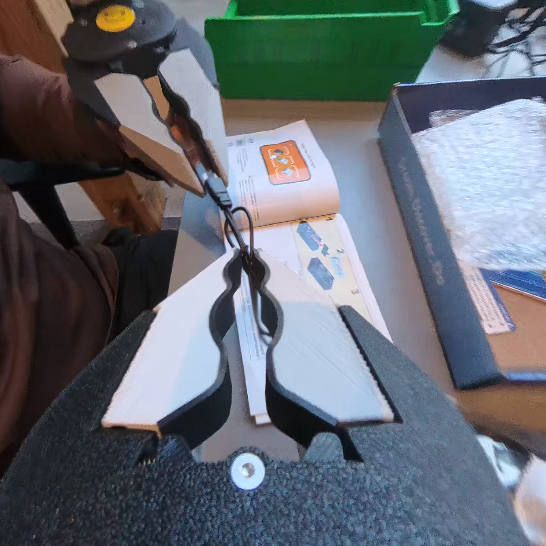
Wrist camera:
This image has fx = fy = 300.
Estimate how far from the lens the spot at column 181, row 134 is.
a: 11cm
b: 22cm
c: 6cm
d: 3cm
=> b
What's farther from the viewpoint: the spot at column 176, row 99 or the spot at column 52, row 483?
a: the spot at column 176, row 99
b: the spot at column 52, row 483
=> a
What is the depth value of the spot at column 89, row 229?
a: 238cm
b: 476cm
c: 119cm
=> c
